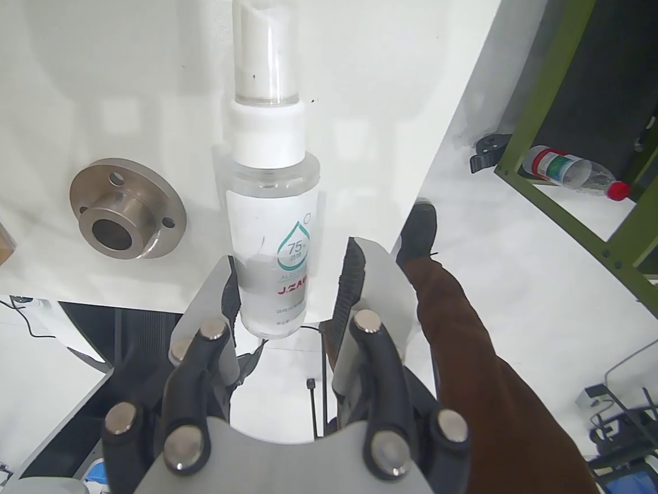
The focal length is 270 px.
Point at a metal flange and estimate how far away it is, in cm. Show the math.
Position in the image: (127, 207)
Opposite edges: (79, 227), (174, 191)
Apparent span = √((174 − 79)² + (227 − 191)²) = 102 px
Physical span ≈ 4.6 cm
Distance from the camera = focal length × physical span ÷ apparent span = 270 × 4.6 ÷ 102 = 12.2 cm
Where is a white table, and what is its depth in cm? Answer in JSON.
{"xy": [109, 57], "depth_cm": 9.9}
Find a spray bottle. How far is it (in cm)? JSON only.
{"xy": [269, 198], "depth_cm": 8.7}
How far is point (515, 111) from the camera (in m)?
0.627
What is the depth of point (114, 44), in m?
0.096
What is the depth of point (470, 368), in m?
0.510
